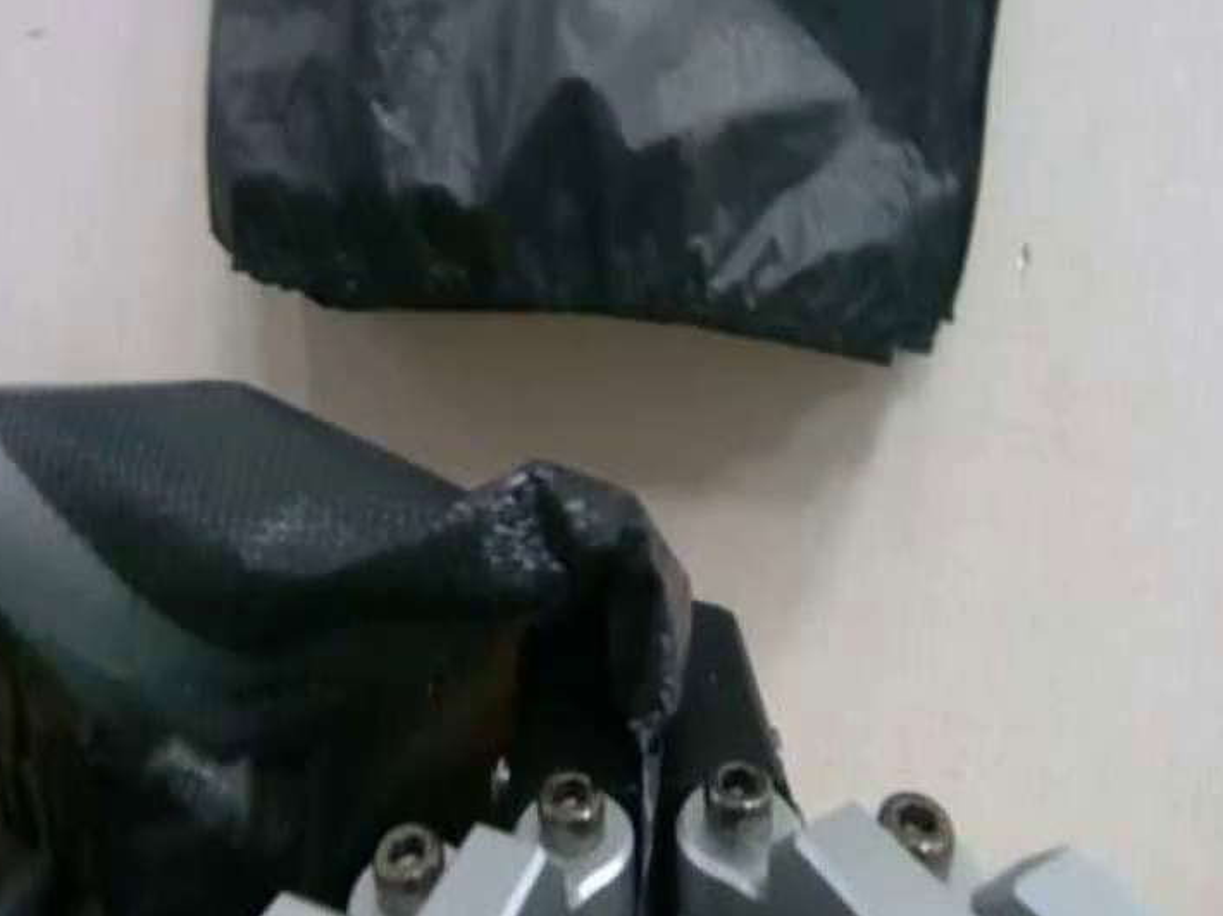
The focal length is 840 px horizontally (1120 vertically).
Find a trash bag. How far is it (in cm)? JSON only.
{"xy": [641, 102], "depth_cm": 30.8}
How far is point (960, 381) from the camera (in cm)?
36.2
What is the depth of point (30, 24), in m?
0.429
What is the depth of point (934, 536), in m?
0.378
